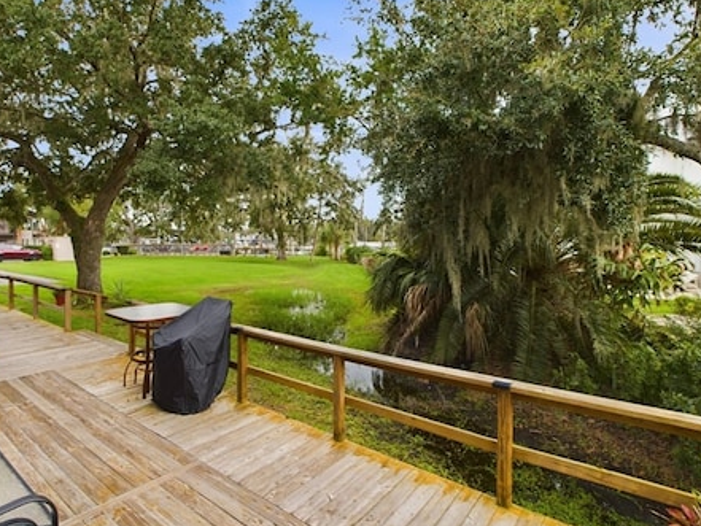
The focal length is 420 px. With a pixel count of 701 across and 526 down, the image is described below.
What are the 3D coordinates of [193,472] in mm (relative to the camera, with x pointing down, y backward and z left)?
(1411, -2941, 1085)

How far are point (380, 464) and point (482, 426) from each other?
2.79m

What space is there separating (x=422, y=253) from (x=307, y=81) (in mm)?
3899

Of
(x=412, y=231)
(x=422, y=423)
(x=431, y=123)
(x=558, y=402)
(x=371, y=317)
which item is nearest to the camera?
(x=558, y=402)

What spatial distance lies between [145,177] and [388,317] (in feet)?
17.7

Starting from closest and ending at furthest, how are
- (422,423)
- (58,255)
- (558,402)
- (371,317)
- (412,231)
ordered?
1. (558,402)
2. (422,423)
3. (412,231)
4. (371,317)
5. (58,255)

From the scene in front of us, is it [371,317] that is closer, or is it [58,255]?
[371,317]

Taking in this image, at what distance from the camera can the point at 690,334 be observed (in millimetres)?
5576

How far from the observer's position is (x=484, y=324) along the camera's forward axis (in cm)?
673

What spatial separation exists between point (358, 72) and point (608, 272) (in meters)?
4.54

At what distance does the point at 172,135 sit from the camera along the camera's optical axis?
6602 mm

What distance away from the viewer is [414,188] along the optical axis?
4750mm

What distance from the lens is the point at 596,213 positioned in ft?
14.8

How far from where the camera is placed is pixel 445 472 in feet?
14.4

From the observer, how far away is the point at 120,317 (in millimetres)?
4264

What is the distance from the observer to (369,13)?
16.5 feet

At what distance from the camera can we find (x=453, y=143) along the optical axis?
175 inches

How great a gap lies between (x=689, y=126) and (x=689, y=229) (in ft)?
7.27

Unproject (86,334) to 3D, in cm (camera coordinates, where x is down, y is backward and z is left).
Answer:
(111, -648, 420)

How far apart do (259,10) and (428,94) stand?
5400 millimetres

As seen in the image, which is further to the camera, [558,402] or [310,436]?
[310,436]

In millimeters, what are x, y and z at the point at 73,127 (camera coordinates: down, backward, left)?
(-2502, -7178, 5114)
